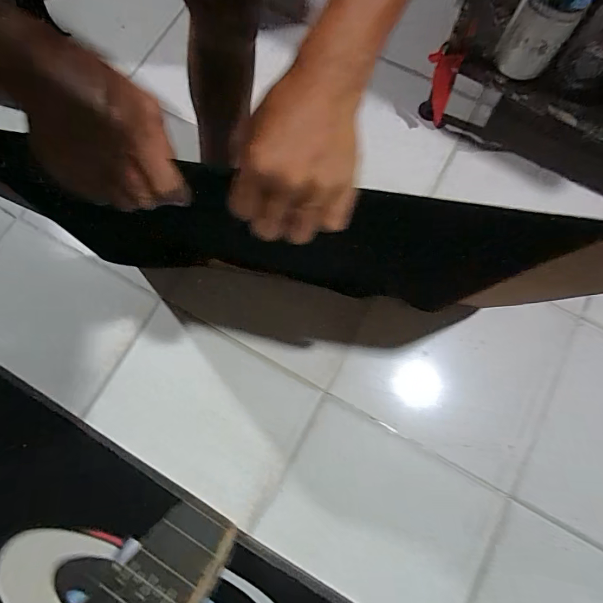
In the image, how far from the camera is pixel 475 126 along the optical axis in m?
1.005

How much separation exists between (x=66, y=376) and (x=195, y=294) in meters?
0.310

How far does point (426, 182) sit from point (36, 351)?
964mm

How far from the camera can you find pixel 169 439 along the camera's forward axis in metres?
0.802

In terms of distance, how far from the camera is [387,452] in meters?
0.853

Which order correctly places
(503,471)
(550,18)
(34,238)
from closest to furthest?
(550,18) → (503,471) → (34,238)

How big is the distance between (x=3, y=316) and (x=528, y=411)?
112.0 cm

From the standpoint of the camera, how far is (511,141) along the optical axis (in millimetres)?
982

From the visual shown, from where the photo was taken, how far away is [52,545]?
0.444 m

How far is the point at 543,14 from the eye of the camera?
0.677 metres

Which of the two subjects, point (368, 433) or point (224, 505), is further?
point (368, 433)

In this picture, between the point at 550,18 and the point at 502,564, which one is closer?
the point at 550,18

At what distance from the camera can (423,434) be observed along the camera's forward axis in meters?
0.840

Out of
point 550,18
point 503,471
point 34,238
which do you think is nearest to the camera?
point 550,18

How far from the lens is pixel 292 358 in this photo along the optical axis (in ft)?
2.780

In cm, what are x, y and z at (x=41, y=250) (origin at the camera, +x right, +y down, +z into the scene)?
(-59.3, -11.6, 90.7)

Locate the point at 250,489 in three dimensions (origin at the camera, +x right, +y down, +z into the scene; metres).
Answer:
(-0.099, 0.363, 0.779)

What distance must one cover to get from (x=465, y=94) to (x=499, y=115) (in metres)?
0.101

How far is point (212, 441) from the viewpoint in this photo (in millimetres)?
811

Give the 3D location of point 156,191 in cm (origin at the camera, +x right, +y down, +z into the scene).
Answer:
(-10.2, -7.7, 28.0)

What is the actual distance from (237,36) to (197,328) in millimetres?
554

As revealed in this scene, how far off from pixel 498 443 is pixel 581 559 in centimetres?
27.9

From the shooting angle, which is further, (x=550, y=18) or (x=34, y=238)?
(x=34, y=238)
